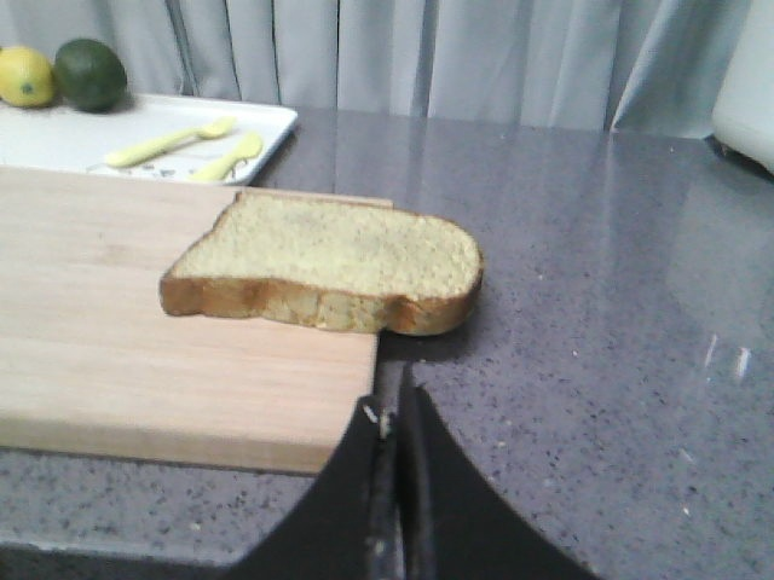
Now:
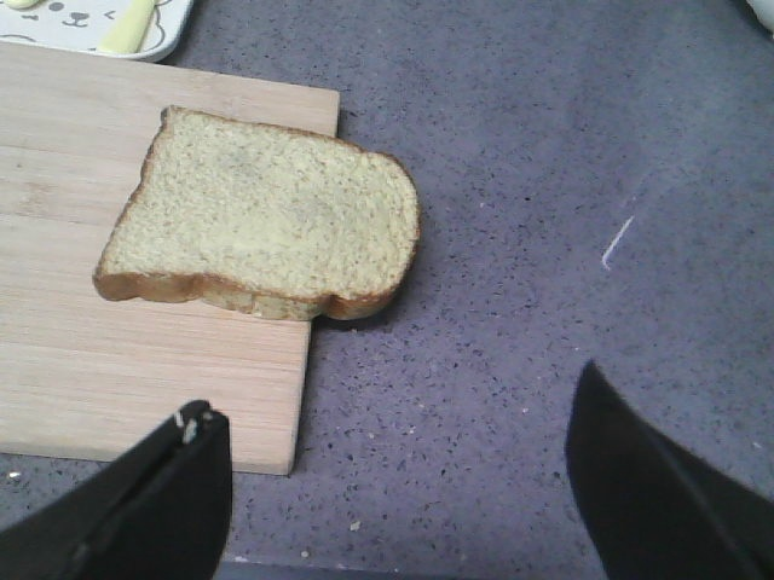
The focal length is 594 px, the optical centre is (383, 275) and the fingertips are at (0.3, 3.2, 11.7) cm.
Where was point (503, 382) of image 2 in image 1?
[601, 406]
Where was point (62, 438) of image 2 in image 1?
[104, 414]
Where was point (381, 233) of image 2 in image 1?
[444, 261]
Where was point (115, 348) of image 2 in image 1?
[173, 349]
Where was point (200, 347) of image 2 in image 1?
[261, 349]
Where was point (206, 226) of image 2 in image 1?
[273, 252]
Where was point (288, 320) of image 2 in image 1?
[354, 332]
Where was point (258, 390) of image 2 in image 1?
[323, 383]
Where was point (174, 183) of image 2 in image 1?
[244, 229]
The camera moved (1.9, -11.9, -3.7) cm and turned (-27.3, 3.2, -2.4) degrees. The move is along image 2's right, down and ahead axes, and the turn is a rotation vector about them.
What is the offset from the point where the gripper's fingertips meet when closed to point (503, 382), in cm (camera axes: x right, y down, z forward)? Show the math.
In image 1: (601, 406)
Lens distortion: small
Without the rotation = (601, 406) rotated by (27.3, -3.2, 2.4) degrees = (565, 126)
Parallax in y = 126 - 382 = -256 px
Pixels from centre = 126 - 275 = -149 px
Depth = (focal length × move down - pixels from centre × move ahead) / parallax = (594 × (-11.9) - (-149) × (-3.7)) / (-256) = (-7068.6 - 551.3) / (-256) = -7619.9 / (-256) = 29.8 cm
Right of the camera = (x - centre x) × depth / focal length = (503 - 383) × 29.8 / 594 = 6.0 cm
Down from the camera = (y - centre y) × depth / focal length = (382 - 275) × 29.8 / 594 = 5.4 cm
From the fingertips = (right, down, depth) - fingertips = (6.0, 5.4, 29.8) - (0.3, 3.2, 11.7) = (5.7, 2.2, 18.1) cm
Between the fingers? no
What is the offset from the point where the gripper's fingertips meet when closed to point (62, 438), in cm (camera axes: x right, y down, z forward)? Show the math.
In image 1: (104, 414)
Lens distortion: small
Without the rotation = (104, 414) rotated by (27.3, -3.2, 2.4) degrees = (60, 112)
Parallax in y = 112 - 438 = -326 px
Pixels from centre = 112 - 275 = -163 px
Depth = (focal length × move down - pixels from centre × move ahead) / parallax = (594 × (-11.9) - (-163) × (-3.7)) / (-326) = (-7068.6 - 603.1) / (-326) = -7671.7 / (-326) = 23.5 cm
Right of the camera ≈ -12.5 cm
Down from the camera ≈ 6.3 cm
From the fingertips = (right, down, depth) - fingertips = (-12.5, 6.3, 23.5) - (0.3, 3.2, 11.7) = (-12.8, 3.1, 11.8) cm
Between the fingers? no
